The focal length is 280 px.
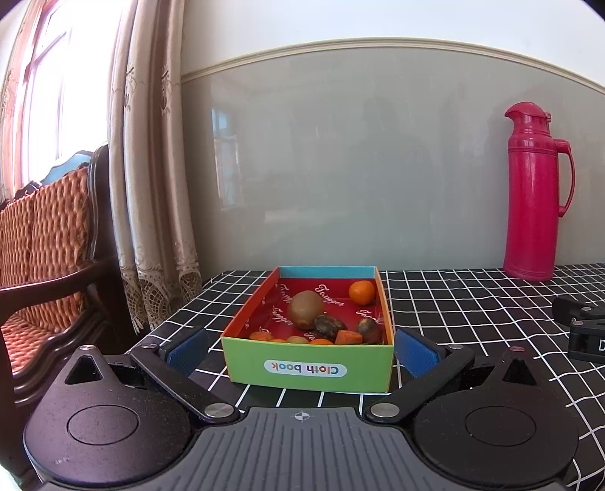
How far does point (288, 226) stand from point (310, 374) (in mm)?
479

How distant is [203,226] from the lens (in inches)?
29.54

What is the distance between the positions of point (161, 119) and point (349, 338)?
0.68 metres

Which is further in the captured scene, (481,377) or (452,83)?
(452,83)

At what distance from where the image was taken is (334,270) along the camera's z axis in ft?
1.60

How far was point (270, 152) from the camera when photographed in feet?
2.16

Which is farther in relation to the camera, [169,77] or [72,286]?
[169,77]

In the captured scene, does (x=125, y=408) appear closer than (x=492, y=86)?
Yes

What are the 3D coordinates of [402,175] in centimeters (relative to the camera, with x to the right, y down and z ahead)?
(23.2, -19.8, 60.8)

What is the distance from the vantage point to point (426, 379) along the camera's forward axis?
0.239 ft

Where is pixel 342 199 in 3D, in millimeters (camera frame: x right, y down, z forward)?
(93, -145, 653)

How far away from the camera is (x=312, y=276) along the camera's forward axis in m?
0.50

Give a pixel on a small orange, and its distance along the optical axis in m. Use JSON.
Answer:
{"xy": [362, 292], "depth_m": 0.447}

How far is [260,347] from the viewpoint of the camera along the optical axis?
10.32 inches

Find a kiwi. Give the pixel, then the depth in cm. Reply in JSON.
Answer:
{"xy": [305, 310], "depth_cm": 38.3}

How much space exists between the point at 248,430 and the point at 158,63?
83.8cm

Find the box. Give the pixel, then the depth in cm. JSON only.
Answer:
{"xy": [308, 368], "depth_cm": 26.1}

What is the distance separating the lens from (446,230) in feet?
2.02

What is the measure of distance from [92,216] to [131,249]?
212 millimetres

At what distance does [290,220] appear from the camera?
693 millimetres
